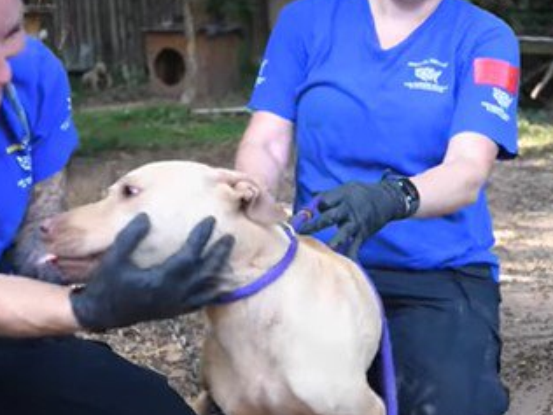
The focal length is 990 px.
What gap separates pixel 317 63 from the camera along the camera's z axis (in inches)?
127

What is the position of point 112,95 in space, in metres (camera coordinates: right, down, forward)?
(-2.00, -1.37, 12.05)

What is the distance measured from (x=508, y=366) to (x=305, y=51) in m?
1.39

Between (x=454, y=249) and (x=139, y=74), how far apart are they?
10534 mm

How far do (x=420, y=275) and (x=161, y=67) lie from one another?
9327 mm

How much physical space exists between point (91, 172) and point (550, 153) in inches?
139

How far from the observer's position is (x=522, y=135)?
333 inches

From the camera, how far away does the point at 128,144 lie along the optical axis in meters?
7.87

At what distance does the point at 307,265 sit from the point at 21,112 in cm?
82

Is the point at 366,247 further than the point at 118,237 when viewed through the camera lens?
Yes

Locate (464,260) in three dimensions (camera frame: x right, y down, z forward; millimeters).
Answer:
(612, 171, 3249)

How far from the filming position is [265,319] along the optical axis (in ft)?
7.43

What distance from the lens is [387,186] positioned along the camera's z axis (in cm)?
261

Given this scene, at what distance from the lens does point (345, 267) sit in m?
2.48

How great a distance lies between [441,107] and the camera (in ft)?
10.1

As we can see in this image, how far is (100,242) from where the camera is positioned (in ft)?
7.09

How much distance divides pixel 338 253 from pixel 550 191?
13.7 ft

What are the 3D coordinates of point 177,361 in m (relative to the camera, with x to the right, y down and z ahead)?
(-0.38, 0.59, 3.77)

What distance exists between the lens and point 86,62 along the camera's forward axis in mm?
13247

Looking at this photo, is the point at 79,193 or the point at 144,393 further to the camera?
the point at 79,193

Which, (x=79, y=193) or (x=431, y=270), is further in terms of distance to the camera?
(x=79, y=193)

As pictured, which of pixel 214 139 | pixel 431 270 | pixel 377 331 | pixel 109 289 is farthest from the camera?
pixel 214 139

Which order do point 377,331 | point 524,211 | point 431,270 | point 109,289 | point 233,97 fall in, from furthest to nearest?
point 233,97 > point 524,211 > point 431,270 > point 377,331 > point 109,289
